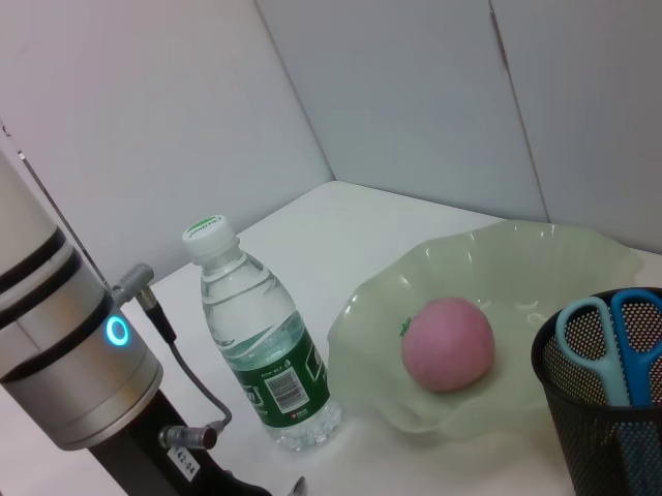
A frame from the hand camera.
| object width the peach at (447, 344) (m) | 0.066 |
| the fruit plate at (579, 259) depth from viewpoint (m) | 0.461 |
